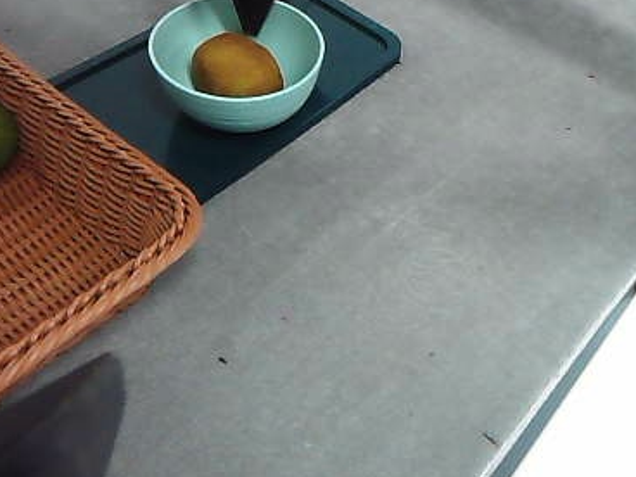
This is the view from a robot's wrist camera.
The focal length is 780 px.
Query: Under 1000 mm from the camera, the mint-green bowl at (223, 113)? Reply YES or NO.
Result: YES
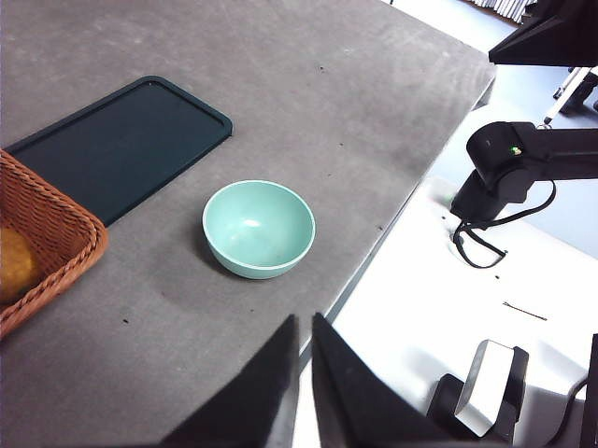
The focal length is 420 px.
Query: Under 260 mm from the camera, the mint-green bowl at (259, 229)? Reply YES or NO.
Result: NO
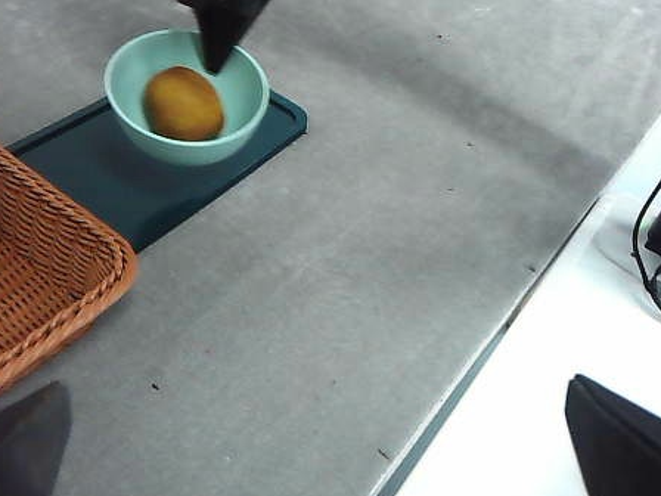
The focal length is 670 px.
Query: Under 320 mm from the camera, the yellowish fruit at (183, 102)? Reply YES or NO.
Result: NO
